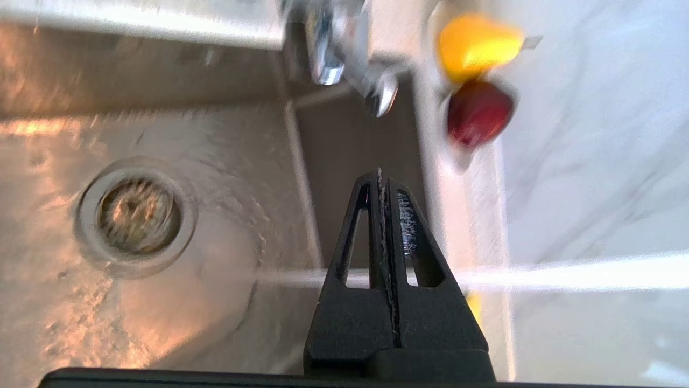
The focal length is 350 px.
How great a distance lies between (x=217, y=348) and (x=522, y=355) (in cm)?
46.2

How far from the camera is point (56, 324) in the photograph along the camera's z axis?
302mm

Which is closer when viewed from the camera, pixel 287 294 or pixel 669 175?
pixel 669 175

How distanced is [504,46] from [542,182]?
0.19 metres

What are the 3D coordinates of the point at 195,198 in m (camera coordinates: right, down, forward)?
(-0.180, -0.001, 0.414)

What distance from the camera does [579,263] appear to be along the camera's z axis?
482 mm

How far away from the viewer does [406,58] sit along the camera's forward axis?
0.44m

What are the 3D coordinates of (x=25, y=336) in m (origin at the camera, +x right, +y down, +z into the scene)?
(-0.264, 0.112, 0.286)

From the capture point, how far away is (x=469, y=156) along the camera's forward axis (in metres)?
0.52

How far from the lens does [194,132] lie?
41.4 cm

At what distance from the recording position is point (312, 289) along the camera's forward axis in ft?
1.89

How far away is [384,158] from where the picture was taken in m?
0.47

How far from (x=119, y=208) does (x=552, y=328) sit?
23.29 inches

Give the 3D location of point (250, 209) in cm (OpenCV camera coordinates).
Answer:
(-13.2, 1.4, 48.1)

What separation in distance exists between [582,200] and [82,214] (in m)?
0.57

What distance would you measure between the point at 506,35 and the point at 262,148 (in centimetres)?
35.9

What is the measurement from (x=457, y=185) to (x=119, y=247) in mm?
440

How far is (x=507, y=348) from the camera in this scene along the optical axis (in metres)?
0.56

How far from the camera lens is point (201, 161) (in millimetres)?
423

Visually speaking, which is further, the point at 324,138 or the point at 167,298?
the point at 324,138
